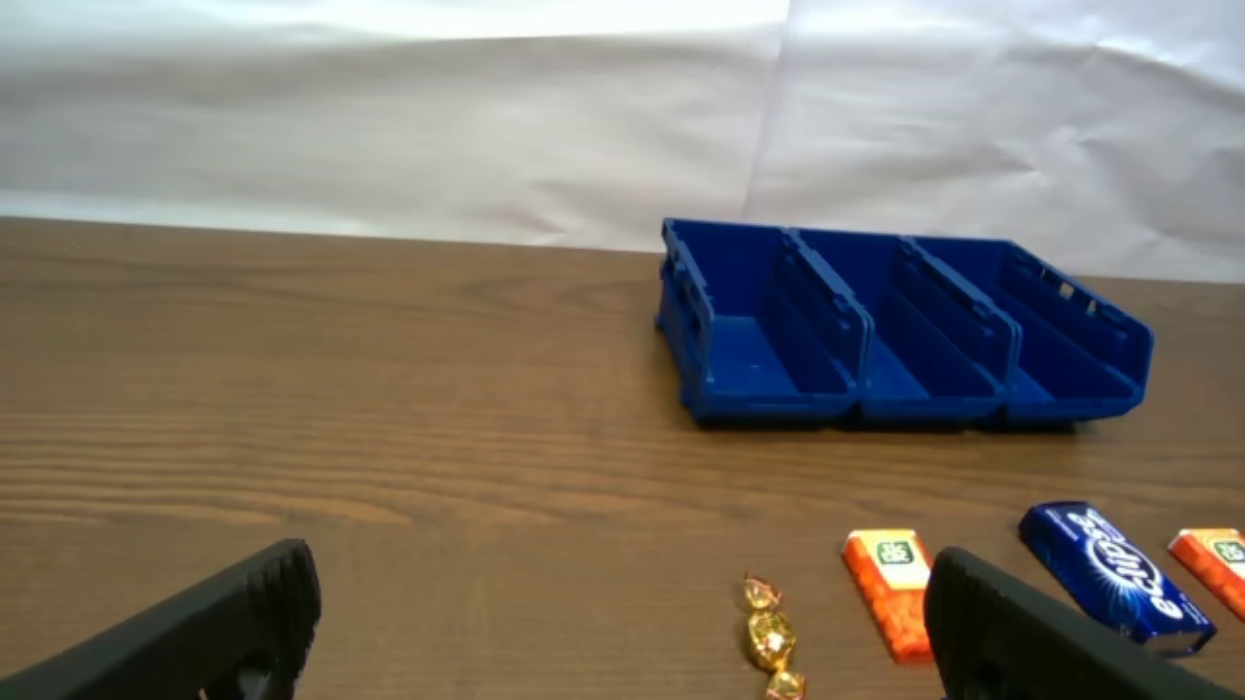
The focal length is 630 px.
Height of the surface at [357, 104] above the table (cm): 12
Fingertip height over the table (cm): 17
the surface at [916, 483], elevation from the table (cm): 0
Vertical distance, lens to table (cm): 25
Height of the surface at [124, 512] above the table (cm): 0
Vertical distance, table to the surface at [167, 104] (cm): 11
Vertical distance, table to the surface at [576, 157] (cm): 9
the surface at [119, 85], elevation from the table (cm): 12
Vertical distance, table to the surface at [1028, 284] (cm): 7
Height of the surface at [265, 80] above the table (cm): 13
